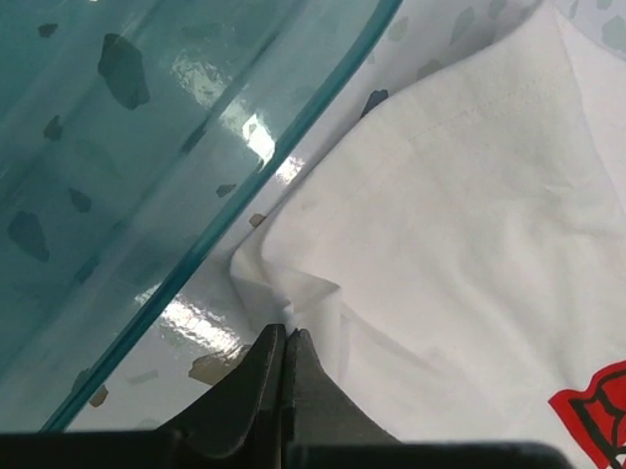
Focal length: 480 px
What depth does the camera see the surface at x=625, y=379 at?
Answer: around 28.0 cm
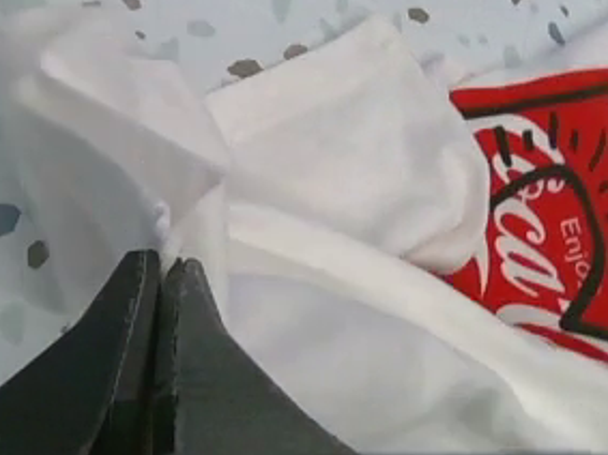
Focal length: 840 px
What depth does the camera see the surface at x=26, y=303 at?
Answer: around 32.6 cm
